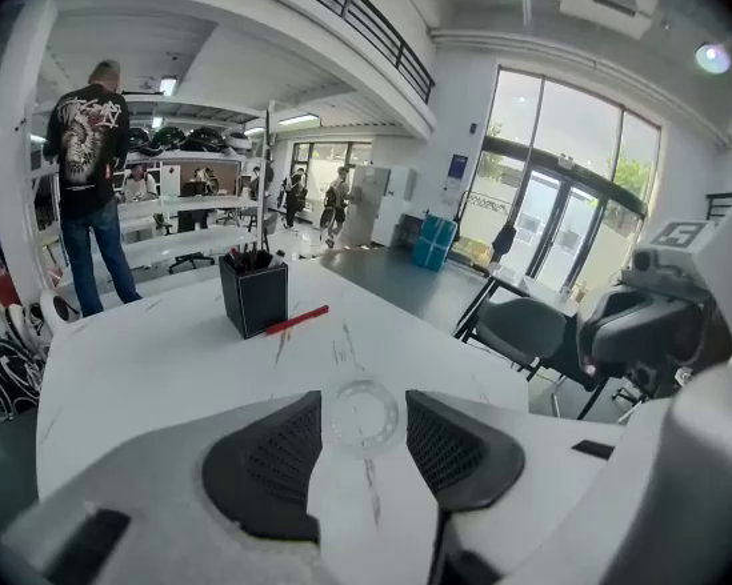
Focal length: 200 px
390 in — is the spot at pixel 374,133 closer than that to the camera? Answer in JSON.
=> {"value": true}
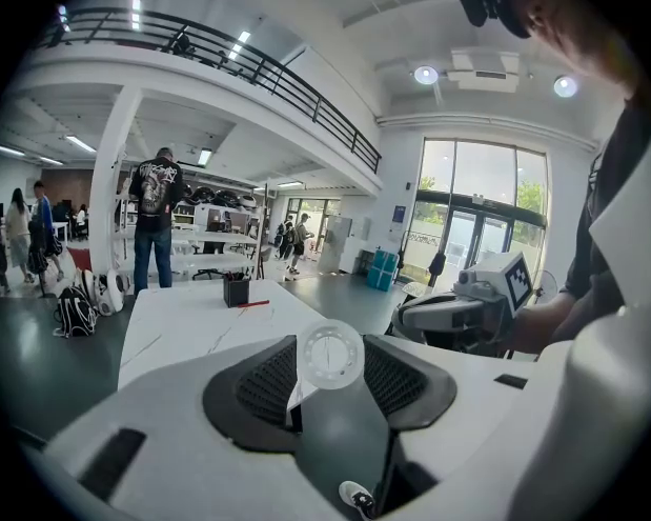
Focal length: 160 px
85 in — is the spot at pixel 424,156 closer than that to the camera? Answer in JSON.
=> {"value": false}
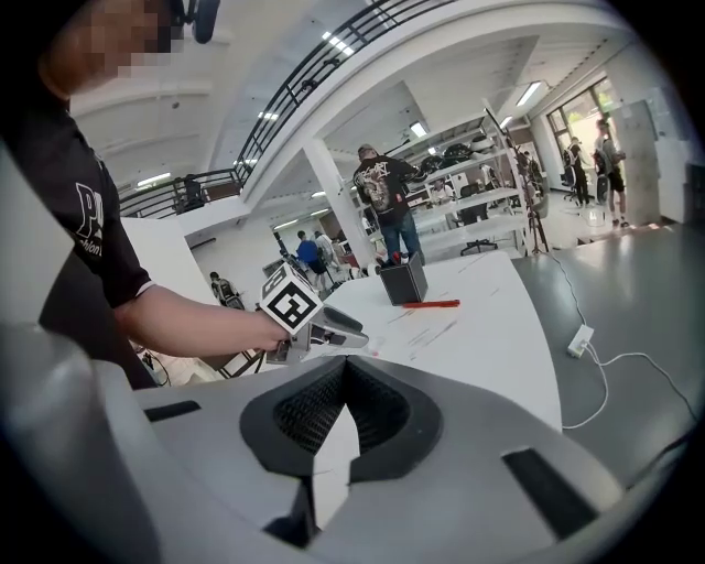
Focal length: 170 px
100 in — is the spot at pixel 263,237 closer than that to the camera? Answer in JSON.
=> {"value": false}
